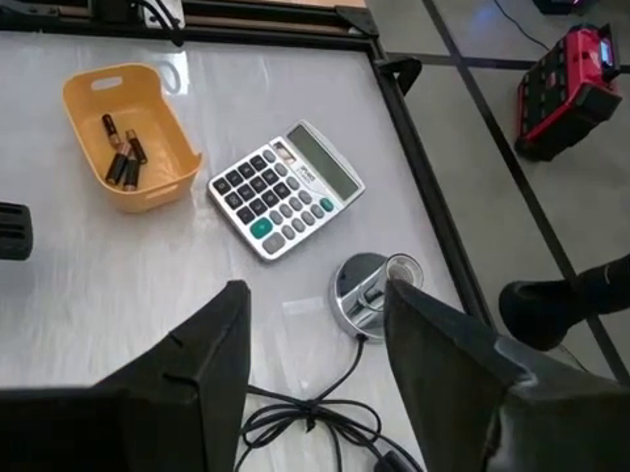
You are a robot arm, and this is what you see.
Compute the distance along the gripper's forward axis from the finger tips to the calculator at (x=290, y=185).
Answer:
385 millimetres
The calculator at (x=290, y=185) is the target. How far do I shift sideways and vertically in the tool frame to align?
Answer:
left 3 millimetres; down 64 millimetres
